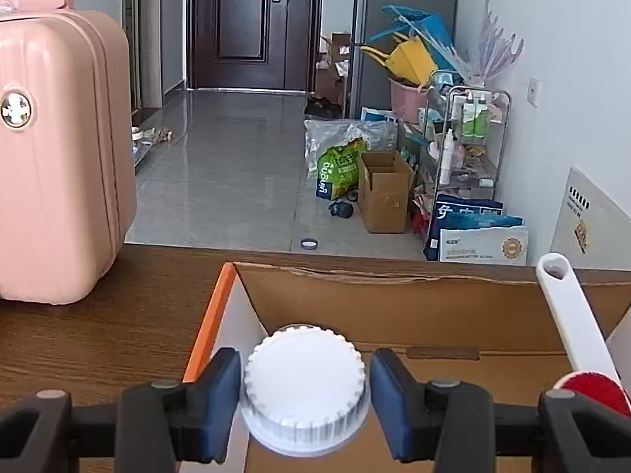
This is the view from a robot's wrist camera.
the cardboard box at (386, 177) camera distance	2.2 m
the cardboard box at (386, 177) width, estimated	0.2 m
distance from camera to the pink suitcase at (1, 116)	0.3 m
